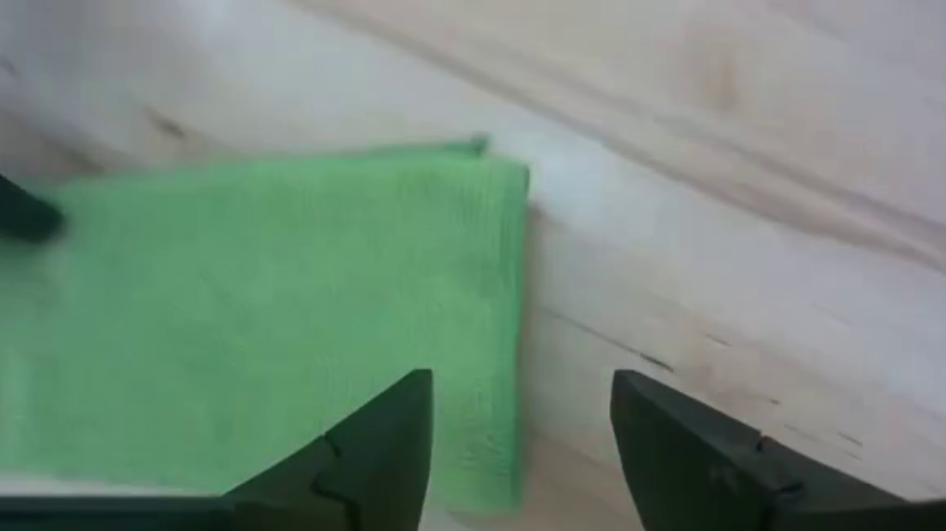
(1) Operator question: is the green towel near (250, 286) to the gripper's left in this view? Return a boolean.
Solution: true
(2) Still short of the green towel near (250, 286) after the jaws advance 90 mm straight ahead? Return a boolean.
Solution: false
